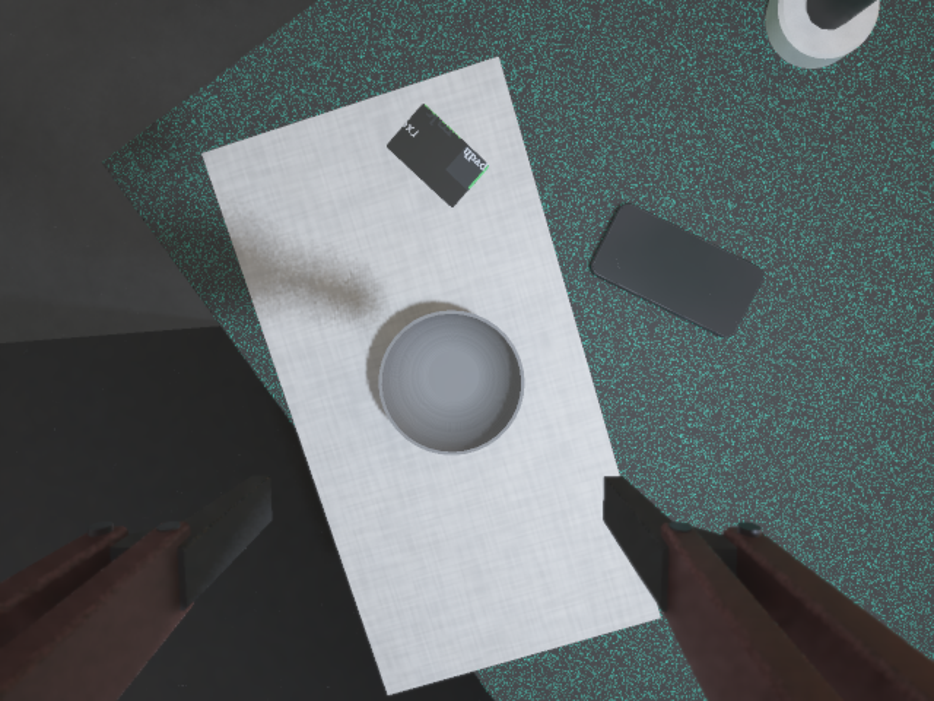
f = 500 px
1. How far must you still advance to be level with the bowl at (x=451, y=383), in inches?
Approx. 13.2 in.
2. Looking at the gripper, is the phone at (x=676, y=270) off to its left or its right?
Going by the photo, right.
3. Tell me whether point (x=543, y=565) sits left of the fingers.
nope
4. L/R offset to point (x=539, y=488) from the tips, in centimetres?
For point (x=539, y=488): 8.0 cm right.
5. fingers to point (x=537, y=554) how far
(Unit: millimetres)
About 398 mm.
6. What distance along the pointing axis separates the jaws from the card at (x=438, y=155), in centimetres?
That'd be 33.6 cm.
